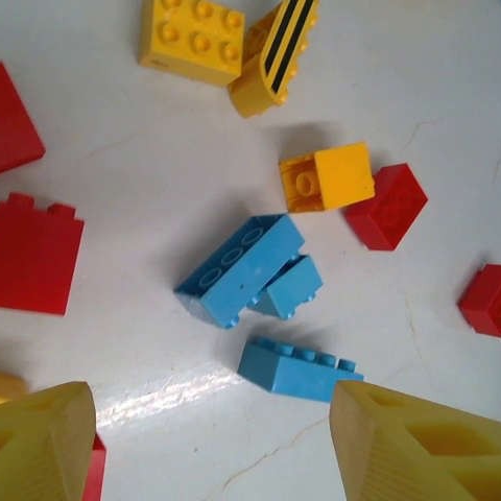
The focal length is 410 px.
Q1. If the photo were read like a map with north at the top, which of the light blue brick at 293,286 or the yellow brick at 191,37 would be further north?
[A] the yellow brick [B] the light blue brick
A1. A

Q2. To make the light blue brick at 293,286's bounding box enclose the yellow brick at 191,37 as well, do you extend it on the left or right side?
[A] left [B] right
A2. A

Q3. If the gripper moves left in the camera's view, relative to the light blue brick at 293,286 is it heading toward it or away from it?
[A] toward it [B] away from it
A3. B

